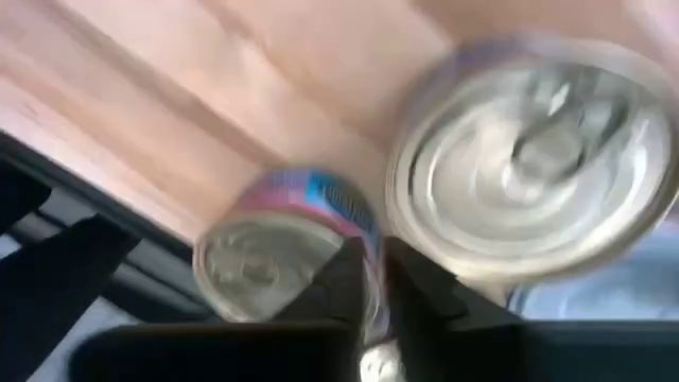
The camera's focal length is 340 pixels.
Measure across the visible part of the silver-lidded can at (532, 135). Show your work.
Physical span ≈ 8.8 cm
Edge pixels: (532, 36), (532, 278)
Span in pixels = 278 - 36 = 242 px
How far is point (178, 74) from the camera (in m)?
0.150
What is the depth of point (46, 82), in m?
0.164
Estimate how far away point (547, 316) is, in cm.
15.3
